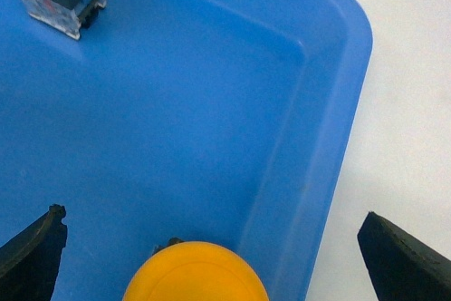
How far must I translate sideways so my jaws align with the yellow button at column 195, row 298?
0.5 cm left
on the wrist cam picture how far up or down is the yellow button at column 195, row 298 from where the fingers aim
0.7 cm down
